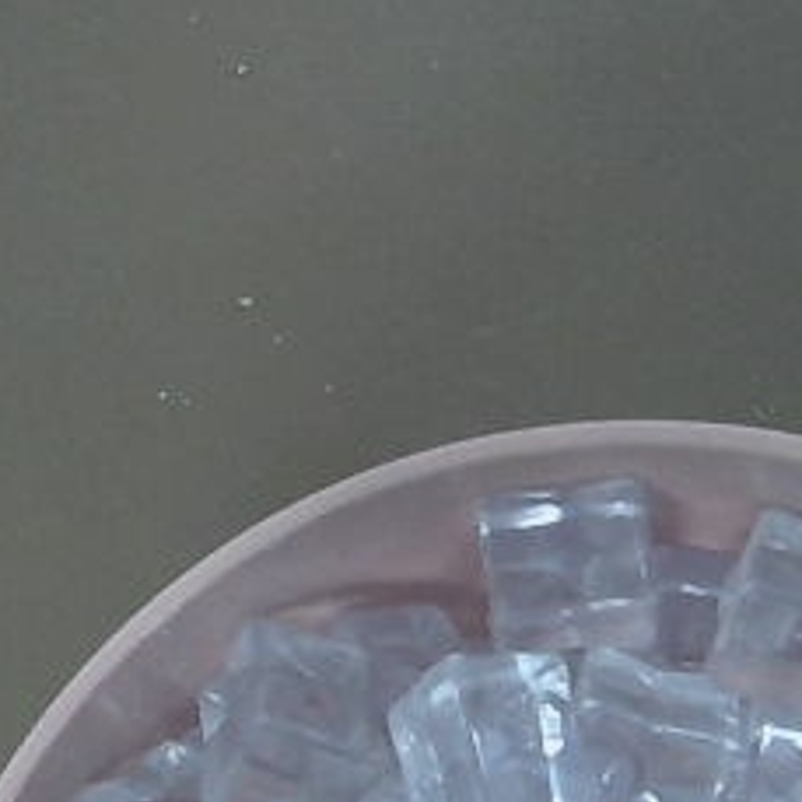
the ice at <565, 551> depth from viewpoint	23.6 cm
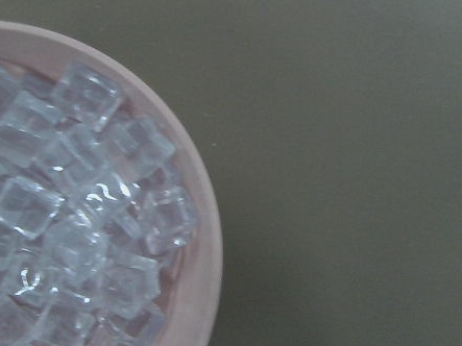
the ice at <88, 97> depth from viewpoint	21.7 cm
